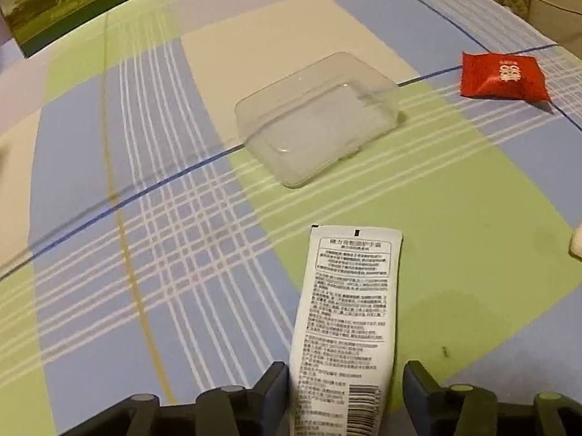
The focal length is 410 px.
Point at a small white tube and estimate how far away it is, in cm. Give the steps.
Location: (341, 363)
Edge pixels: (291, 350), (393, 357)
Size in the image = sqrt((393 - 291)^2 + (357 - 350)^2) = 102 px
Physical size: about 4.0 cm
Depth = focal length * physical size / size in the image = 410 * 4.0 / 102 = 16.1 cm
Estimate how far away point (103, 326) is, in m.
0.179
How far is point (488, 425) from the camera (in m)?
0.080
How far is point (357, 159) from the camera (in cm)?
22.4
